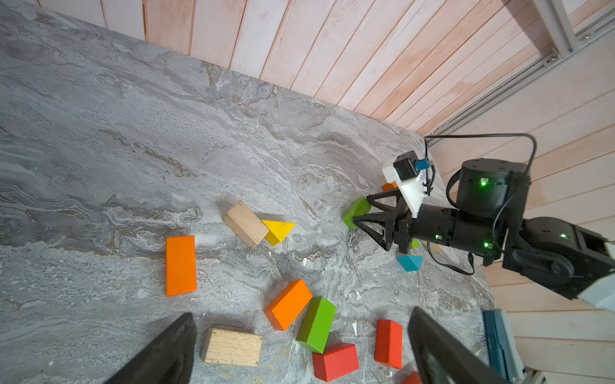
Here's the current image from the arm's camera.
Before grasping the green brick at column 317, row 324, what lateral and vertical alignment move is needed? right: 2.1 centimetres, down: 18.7 centimetres
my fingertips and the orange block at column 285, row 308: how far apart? 20.1 centimetres
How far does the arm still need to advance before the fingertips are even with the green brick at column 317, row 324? 12.3 centimetres
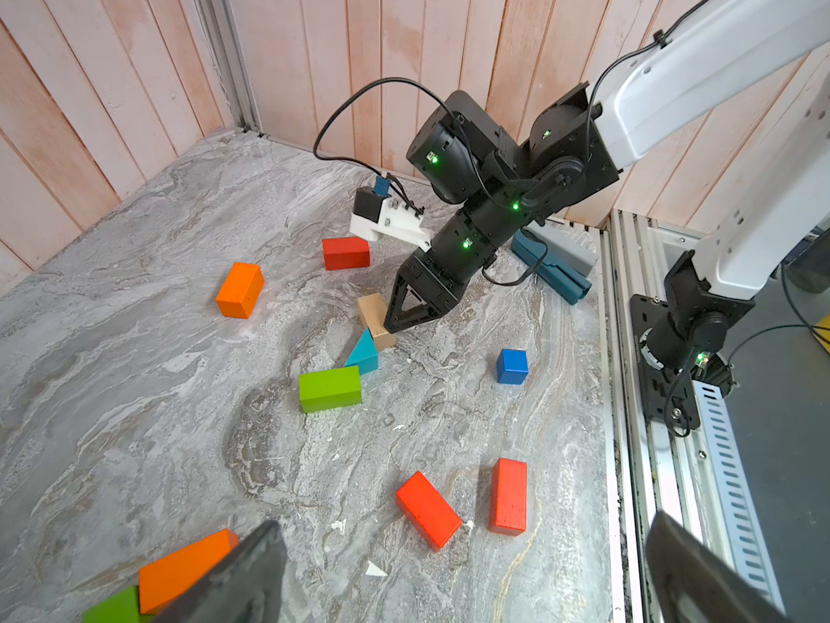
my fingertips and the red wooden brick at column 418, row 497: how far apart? 26.1 centimetres
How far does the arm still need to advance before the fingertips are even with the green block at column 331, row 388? 24.4 centimetres
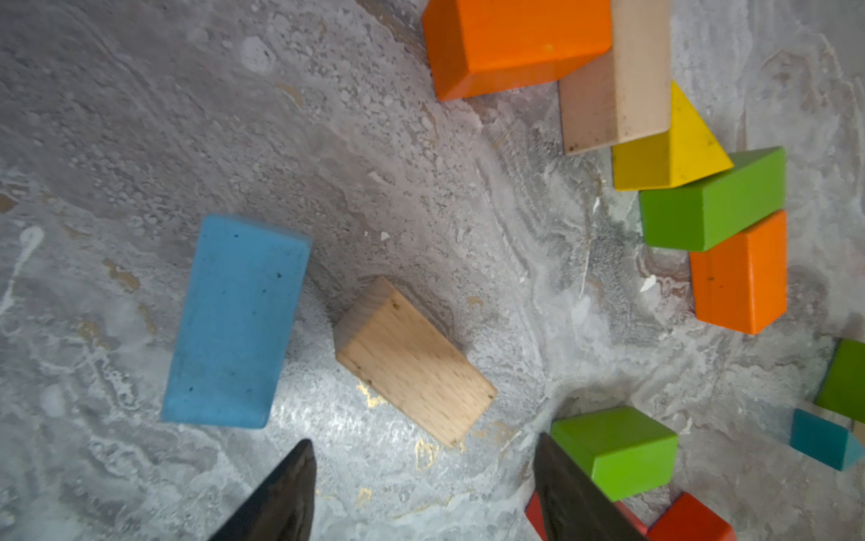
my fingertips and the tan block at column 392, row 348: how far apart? 3.1 centimetres
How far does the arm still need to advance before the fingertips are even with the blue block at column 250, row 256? 1.6 centimetres
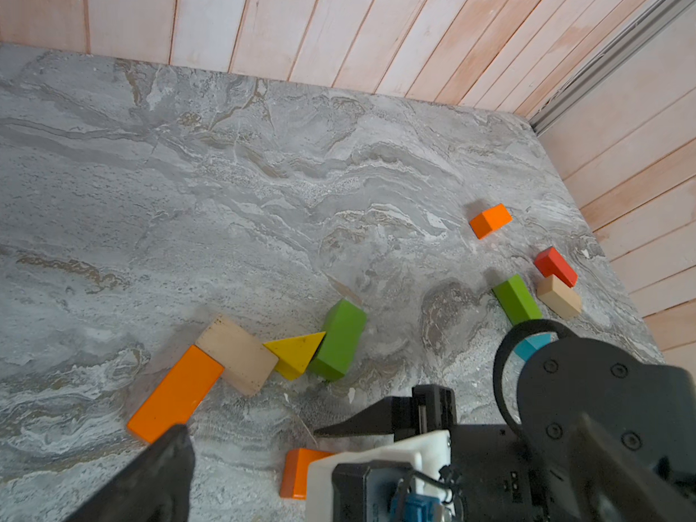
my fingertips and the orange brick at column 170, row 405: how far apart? 21.9 centimetres
